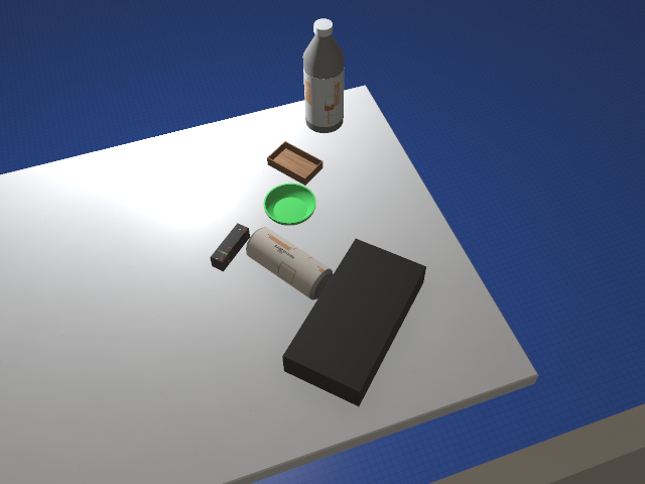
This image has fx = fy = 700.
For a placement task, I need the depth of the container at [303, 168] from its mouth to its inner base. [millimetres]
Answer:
16
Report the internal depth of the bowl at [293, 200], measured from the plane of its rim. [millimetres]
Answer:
18
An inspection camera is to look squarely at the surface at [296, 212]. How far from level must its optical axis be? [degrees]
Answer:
90
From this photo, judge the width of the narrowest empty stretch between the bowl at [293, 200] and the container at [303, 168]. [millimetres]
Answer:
19
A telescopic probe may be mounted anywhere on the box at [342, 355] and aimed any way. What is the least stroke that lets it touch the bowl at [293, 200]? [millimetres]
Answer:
94
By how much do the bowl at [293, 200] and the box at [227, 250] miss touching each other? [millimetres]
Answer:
40
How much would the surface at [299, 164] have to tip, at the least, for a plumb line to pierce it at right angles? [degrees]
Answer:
0
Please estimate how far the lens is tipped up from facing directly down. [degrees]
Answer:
37
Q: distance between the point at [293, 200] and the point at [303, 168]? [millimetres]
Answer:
74
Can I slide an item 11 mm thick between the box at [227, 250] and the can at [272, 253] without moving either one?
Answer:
Yes
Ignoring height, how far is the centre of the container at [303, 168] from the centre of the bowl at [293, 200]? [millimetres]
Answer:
101
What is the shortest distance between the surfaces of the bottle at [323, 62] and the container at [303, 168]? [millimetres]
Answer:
63
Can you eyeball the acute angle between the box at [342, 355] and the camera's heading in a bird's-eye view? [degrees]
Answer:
28
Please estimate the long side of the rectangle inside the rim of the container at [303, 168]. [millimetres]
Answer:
79
